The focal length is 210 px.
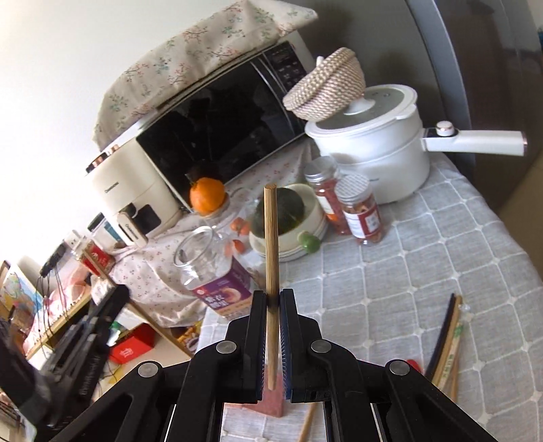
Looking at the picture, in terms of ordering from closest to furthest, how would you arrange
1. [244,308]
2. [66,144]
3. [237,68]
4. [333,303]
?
1. [333,303]
2. [244,308]
3. [237,68]
4. [66,144]

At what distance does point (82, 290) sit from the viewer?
2.448 feet

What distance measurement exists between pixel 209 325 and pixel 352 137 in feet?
1.46

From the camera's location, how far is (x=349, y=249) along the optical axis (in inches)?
17.55

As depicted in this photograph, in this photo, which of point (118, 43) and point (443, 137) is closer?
point (443, 137)

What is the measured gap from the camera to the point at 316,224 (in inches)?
18.23

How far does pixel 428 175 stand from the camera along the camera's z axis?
45.3 cm

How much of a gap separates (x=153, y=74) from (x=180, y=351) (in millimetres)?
968

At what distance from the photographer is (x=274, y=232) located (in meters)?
0.12

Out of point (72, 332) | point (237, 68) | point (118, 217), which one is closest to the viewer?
point (72, 332)

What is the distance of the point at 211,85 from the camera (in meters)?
0.51

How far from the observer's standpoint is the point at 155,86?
45.3 centimetres

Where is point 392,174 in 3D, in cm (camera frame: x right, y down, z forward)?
(21.6, -9.7, 40.9)

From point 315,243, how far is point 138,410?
38.6 centimetres

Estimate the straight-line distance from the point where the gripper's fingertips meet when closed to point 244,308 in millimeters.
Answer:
333

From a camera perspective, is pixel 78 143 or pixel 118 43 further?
pixel 78 143

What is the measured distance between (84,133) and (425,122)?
112.8 centimetres

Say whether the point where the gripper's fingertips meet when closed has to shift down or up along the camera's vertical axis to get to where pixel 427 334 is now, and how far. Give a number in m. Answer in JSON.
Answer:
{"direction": "down", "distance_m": 0.103}

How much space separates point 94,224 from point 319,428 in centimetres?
88.3

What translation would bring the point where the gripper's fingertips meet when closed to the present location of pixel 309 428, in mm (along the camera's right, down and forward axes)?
(47, 224, 117)

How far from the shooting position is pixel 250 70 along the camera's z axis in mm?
514

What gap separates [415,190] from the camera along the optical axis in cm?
43.6

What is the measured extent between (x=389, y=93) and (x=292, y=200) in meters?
0.30

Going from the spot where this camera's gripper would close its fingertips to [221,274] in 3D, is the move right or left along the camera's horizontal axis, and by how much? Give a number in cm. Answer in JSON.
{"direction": "left", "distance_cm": 8.2}

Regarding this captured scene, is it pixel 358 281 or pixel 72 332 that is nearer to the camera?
pixel 72 332

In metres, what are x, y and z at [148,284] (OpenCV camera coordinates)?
(-0.386, 0.174, 0.698)

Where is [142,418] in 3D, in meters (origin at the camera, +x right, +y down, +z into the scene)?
(-0.036, 0.052, 0.047)
